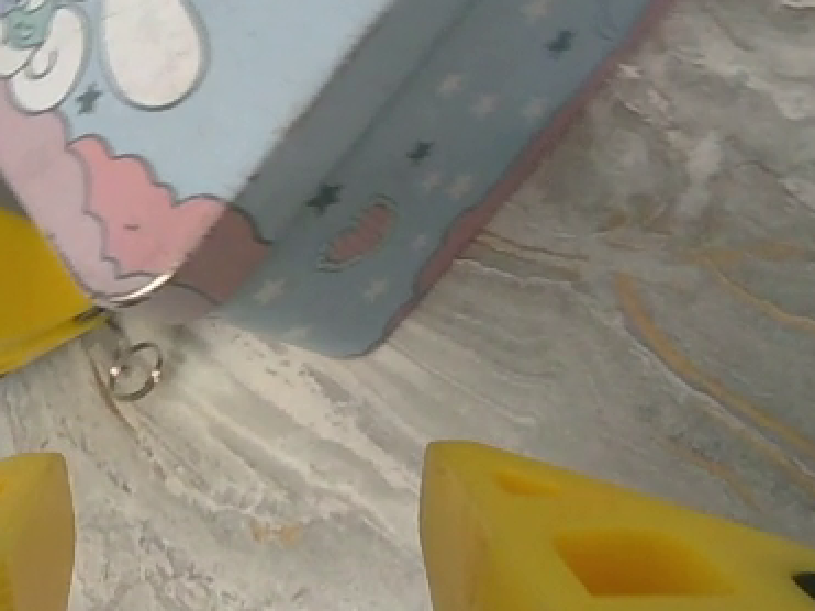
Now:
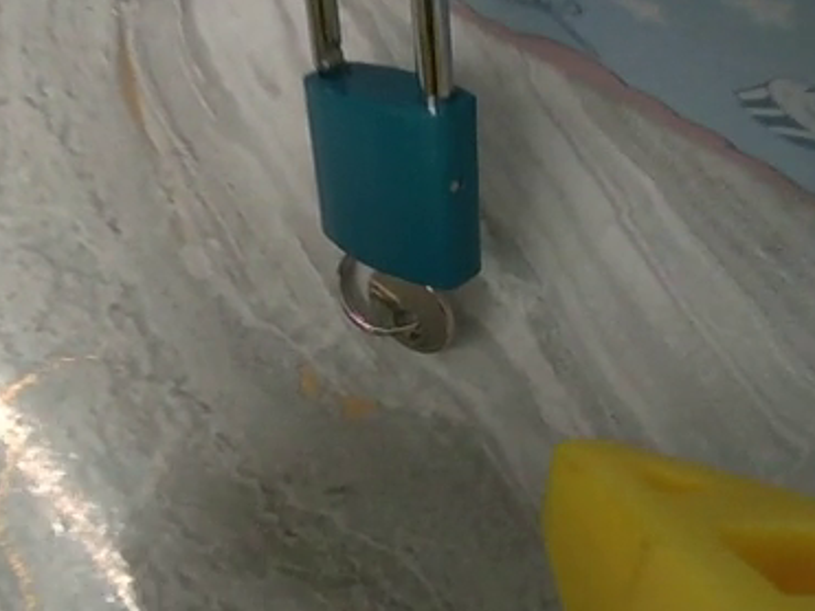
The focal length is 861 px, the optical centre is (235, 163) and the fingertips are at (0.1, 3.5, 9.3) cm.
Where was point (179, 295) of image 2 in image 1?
[172, 513]
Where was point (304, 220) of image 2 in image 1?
[222, 428]
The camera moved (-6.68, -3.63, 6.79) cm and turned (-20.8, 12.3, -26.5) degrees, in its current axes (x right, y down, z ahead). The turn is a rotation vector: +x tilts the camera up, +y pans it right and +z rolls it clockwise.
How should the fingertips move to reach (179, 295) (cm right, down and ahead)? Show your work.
Same point in image 1: (172, 513)
Lens distortion: small
Corrected for the turn = (172, 513) rotated by (20.8, -12.3, 26.5) degrees = (-84, 96)
Parallax in x = -84 - 179 = -263 px
Pixels from centre = -84 - 235 = -319 px
Depth = (focal length × move right - pixels from centre × move ahead) / parallax = (861 × (-6.68) - (-319) × 6.79) / (-263) = (-5751.48 - (-2166.01)) / (-263) = -3585.47 / (-263) = 13.6 cm
Right of the camera = (x - centre x) × depth / focal length = (179 - 235) × 13.6 / 861 = -0.9 cm
Down from the camera = (y - centre y) × depth / focal length = (295 - 163) × 13.6 / 861 = 2.1 cm
Offset = (right, down, depth) - fingertips = (-0.9, 2.1, 13.6) - (0.1, 3.5, 9.3) = (-1.0, -1.4, 4.3) cm
Would the fingertips close on that exact spot? no
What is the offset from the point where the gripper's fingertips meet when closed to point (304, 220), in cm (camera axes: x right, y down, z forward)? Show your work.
Same point in image 1: (222, 428)
Lens distortion: small
Corrected for the turn = (222, 428) rotated by (20.8, -12.3, 26.5) degrees = (-4, 45)
Parallax in x = -4 - 304 = -308 px
Pixels from centre = -4 - 235 = -239 px
Depth = (focal length × move right - pixels from centre × move ahead) / parallax = (861 × (-6.68) - (-239) × 6.79) / (-308) = (-5751.48 - (-1622.81)) / (-308) = -4128.67 / (-308) = 13.4 cm
Right of the camera = (x - centre x) × depth / focal length = (304 - 235) × 13.4 / 861 = 1.1 cm
Down from the camera = (y - centre y) × depth / focal length = (220 - 163) × 13.4 / 861 = 0.9 cm
Offset = (right, down, depth) - fingertips = (1.1, 0.9, 13.4) - (0.1, 3.5, 9.3) = (1.0, -2.6, 4.1) cm
Would the fingertips close on that exact spot? no
